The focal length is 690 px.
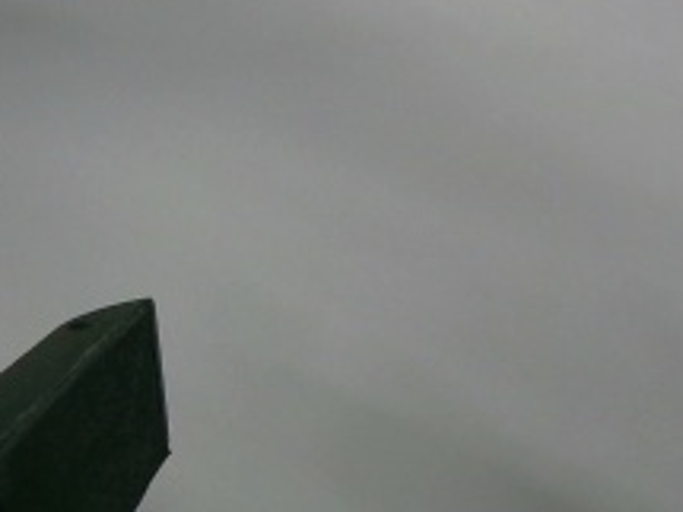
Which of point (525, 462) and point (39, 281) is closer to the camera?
point (525, 462)

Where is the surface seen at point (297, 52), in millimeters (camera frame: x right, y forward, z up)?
(-12, 195, 56)

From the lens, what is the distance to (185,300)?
149mm

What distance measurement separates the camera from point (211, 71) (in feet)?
0.62

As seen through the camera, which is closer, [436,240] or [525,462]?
[525,462]

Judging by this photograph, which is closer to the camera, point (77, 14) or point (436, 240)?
point (436, 240)

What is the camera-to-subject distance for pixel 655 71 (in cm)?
19.1

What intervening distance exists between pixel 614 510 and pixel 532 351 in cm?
3.5

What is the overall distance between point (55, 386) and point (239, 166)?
0.11 metres

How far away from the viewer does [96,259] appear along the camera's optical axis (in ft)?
0.51

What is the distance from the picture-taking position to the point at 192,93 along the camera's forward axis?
7.29 inches

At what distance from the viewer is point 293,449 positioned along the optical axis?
0.13 meters

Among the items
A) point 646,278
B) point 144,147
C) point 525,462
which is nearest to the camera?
point 525,462

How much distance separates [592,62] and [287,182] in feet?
0.31

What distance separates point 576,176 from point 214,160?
0.09m

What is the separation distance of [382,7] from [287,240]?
0.09m

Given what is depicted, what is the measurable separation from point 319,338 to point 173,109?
7.7cm

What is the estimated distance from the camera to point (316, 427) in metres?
0.13

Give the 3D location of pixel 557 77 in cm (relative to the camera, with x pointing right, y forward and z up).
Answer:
(6.0, 18.9, 4.9)

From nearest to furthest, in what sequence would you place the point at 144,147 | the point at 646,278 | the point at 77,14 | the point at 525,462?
the point at 525,462, the point at 646,278, the point at 144,147, the point at 77,14

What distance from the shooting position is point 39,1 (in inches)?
8.16

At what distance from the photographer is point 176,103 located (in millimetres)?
183

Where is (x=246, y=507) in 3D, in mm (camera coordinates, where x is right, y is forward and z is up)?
(-17, 123, -45)
